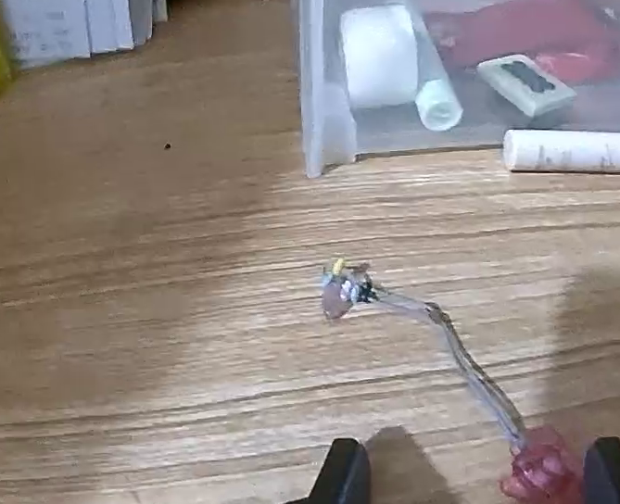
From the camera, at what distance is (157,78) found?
264 mm

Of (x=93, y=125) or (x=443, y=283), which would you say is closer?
(x=443, y=283)

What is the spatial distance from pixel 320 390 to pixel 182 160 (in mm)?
113

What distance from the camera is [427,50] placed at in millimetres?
171

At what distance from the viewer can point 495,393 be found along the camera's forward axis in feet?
0.45

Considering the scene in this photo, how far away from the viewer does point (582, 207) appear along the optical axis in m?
0.18

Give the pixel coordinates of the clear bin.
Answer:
(573,64)

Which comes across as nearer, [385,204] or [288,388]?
[288,388]

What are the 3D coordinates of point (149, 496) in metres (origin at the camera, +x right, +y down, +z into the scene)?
(-0.043, 0.057, 0.128)

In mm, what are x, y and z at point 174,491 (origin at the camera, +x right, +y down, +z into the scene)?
(-36, 56, 129)

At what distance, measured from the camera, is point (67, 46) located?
280 millimetres

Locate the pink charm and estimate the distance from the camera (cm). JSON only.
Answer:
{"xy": [547, 487], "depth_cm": 11.7}

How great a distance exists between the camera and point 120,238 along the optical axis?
190mm

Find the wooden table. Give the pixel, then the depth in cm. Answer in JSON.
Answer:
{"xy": [63, 360], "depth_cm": 15.8}

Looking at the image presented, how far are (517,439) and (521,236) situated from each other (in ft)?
0.24

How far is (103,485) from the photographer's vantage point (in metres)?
0.13

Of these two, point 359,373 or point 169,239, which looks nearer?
point 359,373

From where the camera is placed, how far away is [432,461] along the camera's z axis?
5.02 inches

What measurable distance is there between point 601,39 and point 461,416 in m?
0.14
